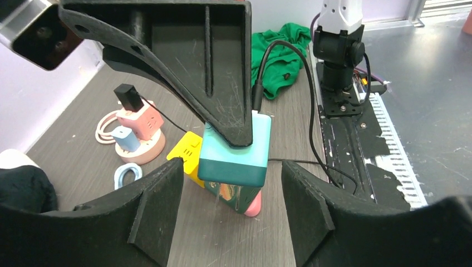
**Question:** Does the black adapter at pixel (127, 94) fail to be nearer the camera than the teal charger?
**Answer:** yes

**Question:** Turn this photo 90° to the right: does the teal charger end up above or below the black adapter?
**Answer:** below

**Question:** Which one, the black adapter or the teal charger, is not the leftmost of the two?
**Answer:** the teal charger

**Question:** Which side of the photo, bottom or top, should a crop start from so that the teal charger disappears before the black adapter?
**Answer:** bottom

